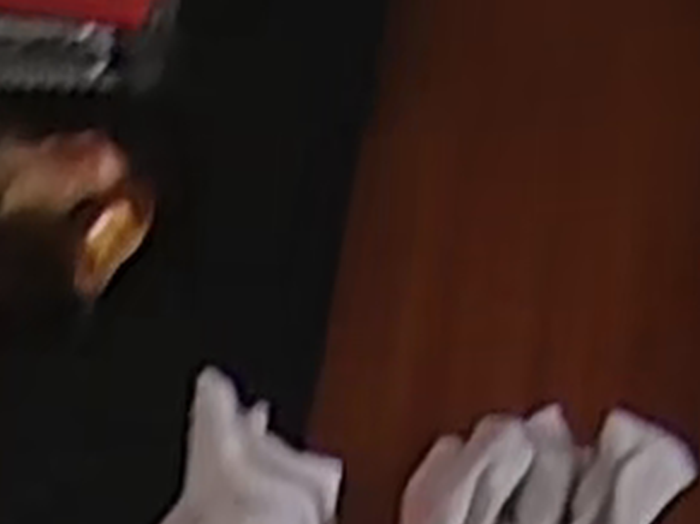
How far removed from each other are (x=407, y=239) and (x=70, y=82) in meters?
0.17

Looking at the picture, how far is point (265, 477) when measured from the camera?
1.924ft

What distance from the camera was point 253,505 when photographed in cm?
57.6

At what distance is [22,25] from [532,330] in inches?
10.57

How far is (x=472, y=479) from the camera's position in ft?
1.94

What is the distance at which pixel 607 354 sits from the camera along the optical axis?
0.81 metres

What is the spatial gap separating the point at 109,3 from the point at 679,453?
336mm

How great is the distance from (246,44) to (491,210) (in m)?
0.14

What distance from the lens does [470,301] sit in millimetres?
802

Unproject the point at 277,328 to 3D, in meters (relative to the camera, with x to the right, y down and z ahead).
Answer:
(-0.033, 0.030, 0.794)

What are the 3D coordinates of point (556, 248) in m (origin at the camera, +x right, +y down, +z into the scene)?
(0.097, -0.006, 0.799)

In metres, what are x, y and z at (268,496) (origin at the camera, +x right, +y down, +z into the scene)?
(-0.027, 0.079, 0.582)

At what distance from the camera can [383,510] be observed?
80.0 cm

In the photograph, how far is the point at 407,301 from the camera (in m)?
0.80

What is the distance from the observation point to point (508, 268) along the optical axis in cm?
80.0

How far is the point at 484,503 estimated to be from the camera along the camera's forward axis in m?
0.60

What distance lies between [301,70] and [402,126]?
7.9 centimetres
